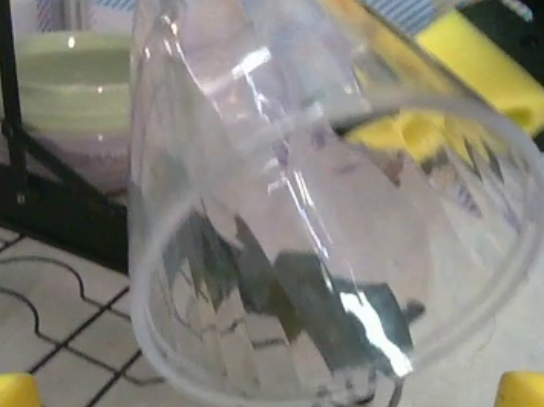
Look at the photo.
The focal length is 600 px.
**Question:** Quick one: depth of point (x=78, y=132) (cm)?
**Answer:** 42.4cm.

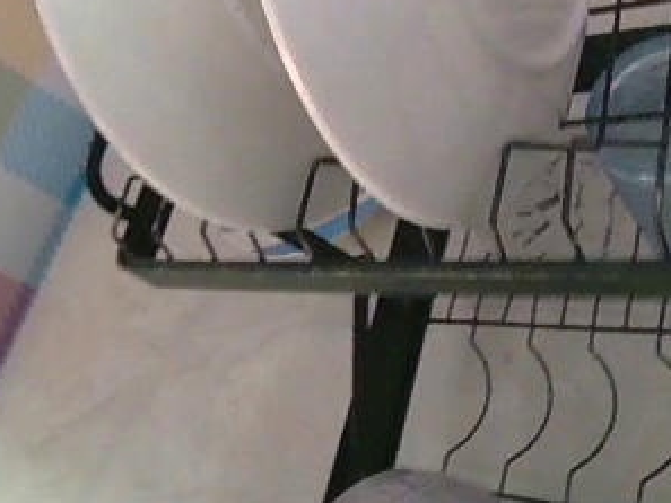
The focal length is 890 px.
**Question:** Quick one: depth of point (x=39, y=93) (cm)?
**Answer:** 86.5cm.

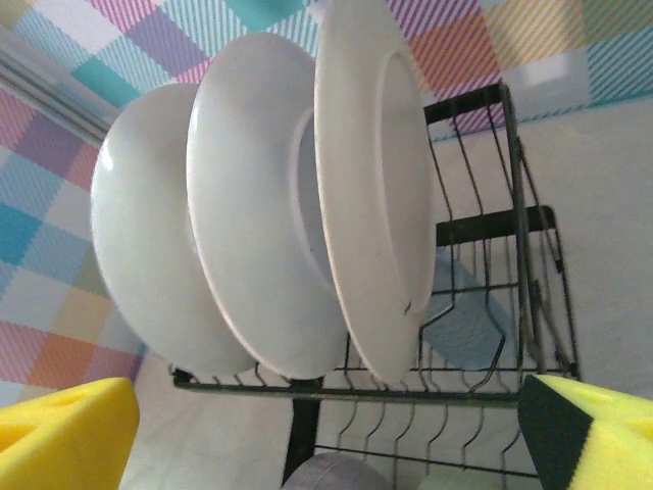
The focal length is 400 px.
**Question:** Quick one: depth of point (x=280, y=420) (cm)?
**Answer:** 54.2cm.

